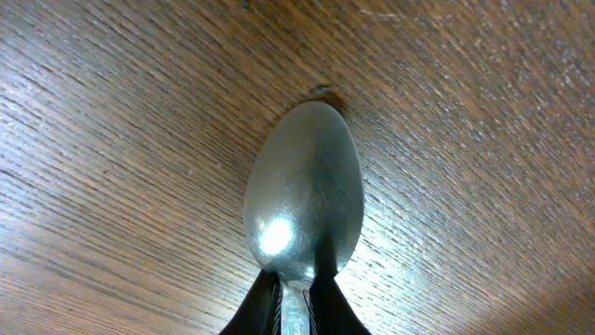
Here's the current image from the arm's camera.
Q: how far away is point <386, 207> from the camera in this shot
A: Around 83 millimetres.
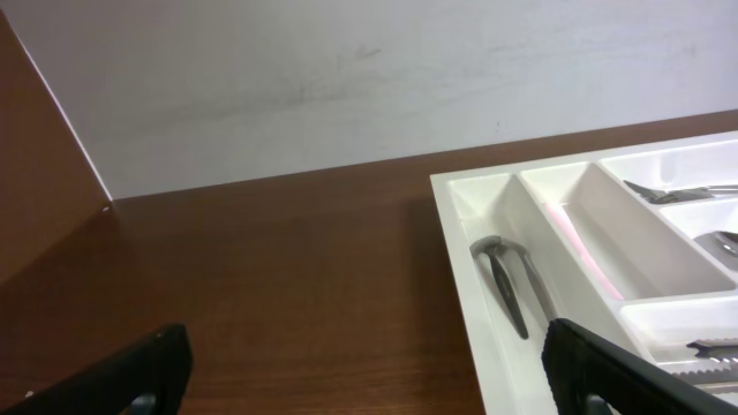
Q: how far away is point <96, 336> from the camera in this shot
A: Around 369 millimetres.
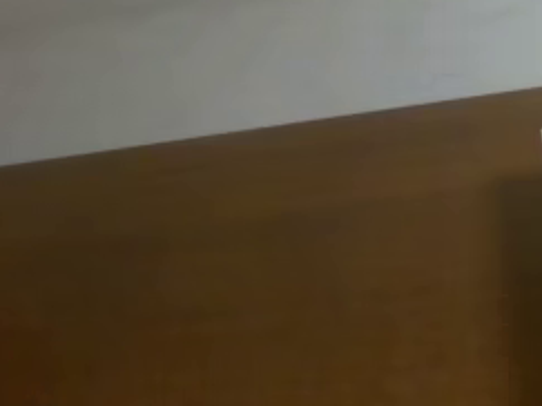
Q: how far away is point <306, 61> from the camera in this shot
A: Around 626 millimetres.
